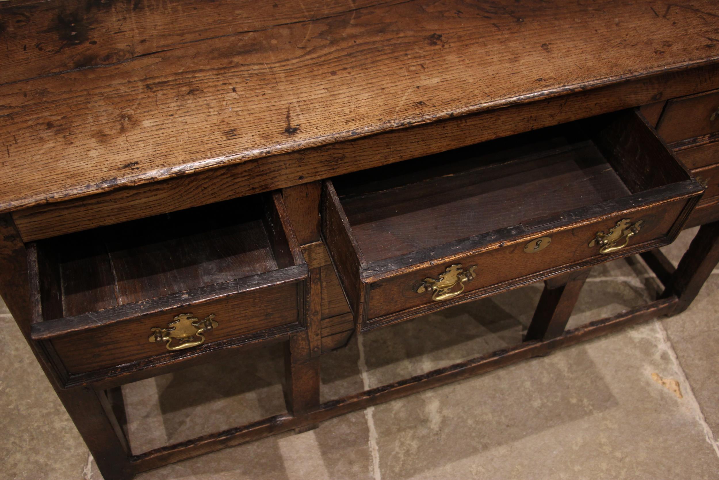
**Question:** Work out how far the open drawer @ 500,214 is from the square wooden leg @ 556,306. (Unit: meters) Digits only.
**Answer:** 0.29

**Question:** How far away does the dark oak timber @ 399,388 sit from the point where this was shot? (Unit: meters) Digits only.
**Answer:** 1.93

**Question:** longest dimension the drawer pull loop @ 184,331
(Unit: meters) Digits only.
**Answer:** 0.10

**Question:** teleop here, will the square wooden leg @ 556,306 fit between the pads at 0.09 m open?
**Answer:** yes

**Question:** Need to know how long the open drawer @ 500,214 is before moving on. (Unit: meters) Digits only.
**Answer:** 0.58

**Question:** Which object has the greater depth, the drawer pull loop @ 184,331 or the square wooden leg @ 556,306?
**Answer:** square wooden leg

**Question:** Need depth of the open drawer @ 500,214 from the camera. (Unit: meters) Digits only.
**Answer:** 1.70

